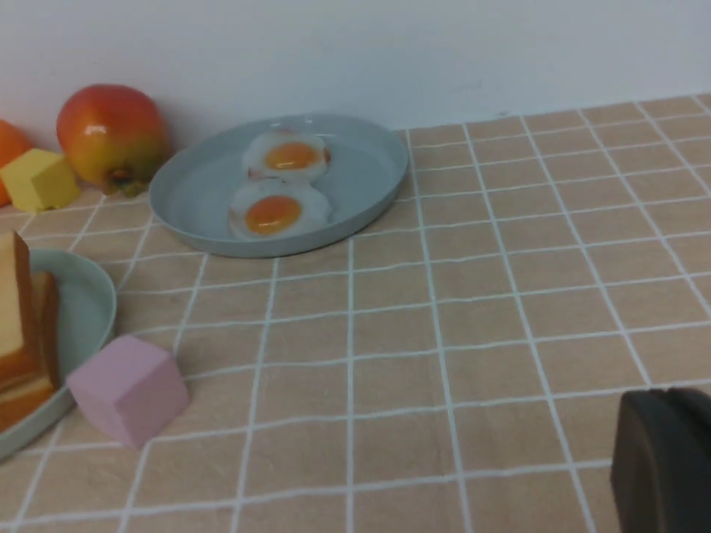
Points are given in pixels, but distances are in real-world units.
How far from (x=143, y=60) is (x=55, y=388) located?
295 mm

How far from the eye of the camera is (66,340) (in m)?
0.388

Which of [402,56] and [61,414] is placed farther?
[402,56]

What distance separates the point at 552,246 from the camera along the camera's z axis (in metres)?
0.407

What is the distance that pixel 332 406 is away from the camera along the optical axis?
1.073 ft

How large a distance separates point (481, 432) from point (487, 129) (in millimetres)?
309

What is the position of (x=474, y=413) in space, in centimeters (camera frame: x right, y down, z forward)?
(5.6, 6.9, 31.2)

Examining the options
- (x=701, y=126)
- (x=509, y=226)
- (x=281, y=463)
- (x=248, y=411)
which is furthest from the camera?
(x=701, y=126)

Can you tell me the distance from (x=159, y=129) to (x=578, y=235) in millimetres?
316

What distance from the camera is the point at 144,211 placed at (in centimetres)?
50.4

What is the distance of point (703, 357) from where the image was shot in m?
0.320

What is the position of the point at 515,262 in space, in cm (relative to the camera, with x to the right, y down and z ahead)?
(9.6, -0.2, 39.9)

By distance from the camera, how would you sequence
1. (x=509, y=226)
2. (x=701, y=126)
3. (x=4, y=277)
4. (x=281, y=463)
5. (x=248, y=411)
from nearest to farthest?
(x=281, y=463), (x=248, y=411), (x=4, y=277), (x=509, y=226), (x=701, y=126)

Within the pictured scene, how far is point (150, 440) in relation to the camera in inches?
12.82

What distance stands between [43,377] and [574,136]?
399mm

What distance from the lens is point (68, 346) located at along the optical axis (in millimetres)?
382

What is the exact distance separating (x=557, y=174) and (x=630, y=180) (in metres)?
0.050

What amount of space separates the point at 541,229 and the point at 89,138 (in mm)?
321

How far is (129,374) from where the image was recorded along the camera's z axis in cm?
31.4

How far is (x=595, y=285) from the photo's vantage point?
373 mm

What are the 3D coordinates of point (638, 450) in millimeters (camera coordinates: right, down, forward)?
(40, 26, 92)

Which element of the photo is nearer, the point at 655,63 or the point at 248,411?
the point at 248,411

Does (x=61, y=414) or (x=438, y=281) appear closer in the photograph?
(x=61, y=414)
